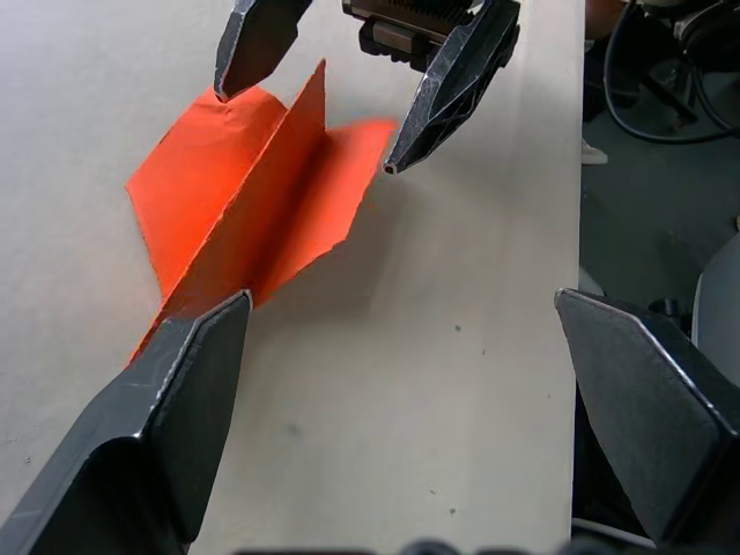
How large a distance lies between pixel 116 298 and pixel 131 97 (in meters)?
0.08

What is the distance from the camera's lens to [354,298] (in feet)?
0.60

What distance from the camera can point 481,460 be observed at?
171 mm

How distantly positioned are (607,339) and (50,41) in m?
0.22

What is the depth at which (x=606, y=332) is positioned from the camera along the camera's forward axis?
83 mm

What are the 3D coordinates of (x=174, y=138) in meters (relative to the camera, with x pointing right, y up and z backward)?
(-0.076, 0.053, -0.175)

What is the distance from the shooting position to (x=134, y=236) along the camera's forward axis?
15.5 cm

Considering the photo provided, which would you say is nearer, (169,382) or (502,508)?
(169,382)

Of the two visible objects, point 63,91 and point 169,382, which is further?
point 63,91

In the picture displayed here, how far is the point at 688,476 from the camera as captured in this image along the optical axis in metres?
0.06

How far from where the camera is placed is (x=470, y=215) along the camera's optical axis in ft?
0.75

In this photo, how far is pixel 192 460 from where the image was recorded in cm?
6.9

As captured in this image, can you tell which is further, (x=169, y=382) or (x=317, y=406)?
(x=317, y=406)

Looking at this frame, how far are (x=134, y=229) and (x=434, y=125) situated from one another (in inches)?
4.21

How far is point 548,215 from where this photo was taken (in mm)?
249

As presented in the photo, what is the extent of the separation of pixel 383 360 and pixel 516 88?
0.22m

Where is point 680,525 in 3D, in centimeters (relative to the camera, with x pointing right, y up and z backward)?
(4.4, -3.6, -6.4)

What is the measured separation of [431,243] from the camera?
210 millimetres

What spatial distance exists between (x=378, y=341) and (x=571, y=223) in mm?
144

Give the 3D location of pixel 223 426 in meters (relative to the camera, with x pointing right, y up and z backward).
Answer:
(-0.027, -0.028, -0.084)

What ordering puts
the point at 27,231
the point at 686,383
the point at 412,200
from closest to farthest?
the point at 686,383 → the point at 27,231 → the point at 412,200

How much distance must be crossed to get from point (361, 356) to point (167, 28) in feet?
0.54

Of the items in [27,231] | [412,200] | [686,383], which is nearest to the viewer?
[686,383]
